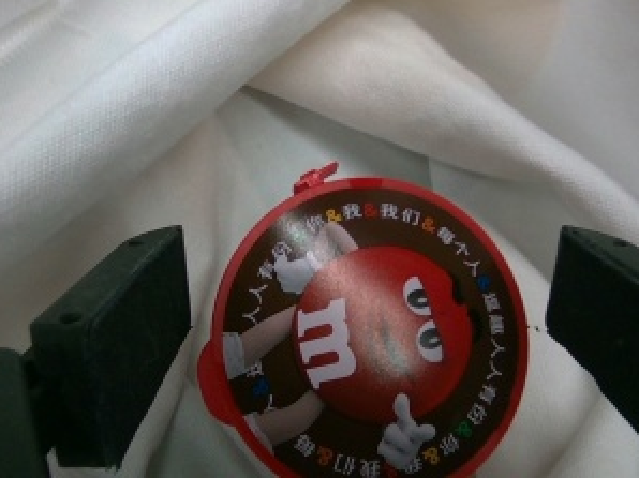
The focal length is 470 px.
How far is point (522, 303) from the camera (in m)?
0.096
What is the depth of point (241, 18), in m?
0.119
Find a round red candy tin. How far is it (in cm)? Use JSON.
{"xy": [363, 361], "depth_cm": 8.7}
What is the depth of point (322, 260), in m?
0.092
